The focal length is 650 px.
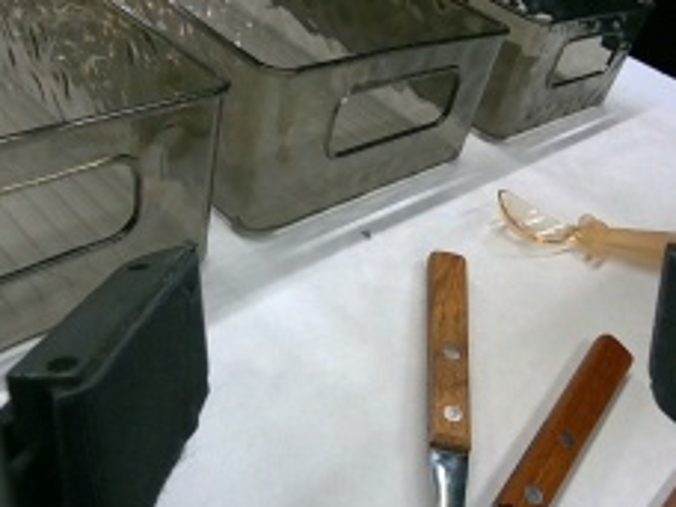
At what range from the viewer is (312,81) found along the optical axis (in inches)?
9.17

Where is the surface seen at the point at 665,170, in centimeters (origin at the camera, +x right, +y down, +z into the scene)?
(21.4, -5.4, 40.5)

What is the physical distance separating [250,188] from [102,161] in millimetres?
77

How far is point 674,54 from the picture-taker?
2.229 ft

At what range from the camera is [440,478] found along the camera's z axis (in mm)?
194

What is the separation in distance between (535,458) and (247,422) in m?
0.090

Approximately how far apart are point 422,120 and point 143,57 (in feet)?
0.529

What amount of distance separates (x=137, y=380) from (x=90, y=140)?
11.8 centimetres

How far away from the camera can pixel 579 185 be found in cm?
36.4

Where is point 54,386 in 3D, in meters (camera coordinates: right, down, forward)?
(-0.028, 0.013, 0.065)

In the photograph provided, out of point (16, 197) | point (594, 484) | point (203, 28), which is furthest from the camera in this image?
point (203, 28)

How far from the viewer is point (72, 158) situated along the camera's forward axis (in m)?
0.177

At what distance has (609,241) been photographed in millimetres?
307

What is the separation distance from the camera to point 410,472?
19.9 cm

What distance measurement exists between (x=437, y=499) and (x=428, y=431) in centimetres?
2.1

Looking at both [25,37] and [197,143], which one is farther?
[25,37]

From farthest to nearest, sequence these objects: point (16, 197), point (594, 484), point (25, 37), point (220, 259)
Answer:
point (25, 37) > point (220, 259) > point (594, 484) > point (16, 197)

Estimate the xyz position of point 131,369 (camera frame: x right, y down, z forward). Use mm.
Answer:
(-23, 13, 75)

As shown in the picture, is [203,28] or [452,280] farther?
[452,280]

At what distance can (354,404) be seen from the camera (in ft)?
0.707

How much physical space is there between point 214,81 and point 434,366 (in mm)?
120

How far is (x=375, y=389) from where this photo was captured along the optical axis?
0.221 meters

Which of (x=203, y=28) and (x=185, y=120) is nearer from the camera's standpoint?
(x=185, y=120)
